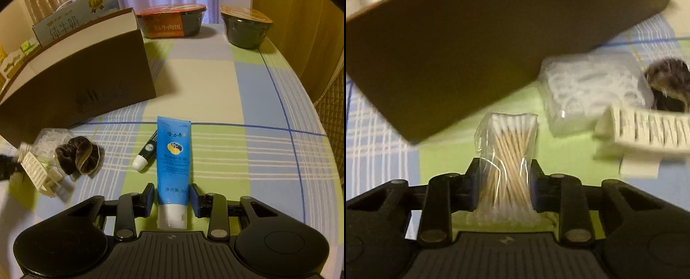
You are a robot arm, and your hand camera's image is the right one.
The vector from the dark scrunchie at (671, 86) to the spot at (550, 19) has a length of 0.111 meters.
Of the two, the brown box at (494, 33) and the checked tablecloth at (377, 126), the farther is the checked tablecloth.
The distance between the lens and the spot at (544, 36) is 0.155 meters.
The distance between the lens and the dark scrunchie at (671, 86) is 0.166 meters.
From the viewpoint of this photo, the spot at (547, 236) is 0.065 meters away.
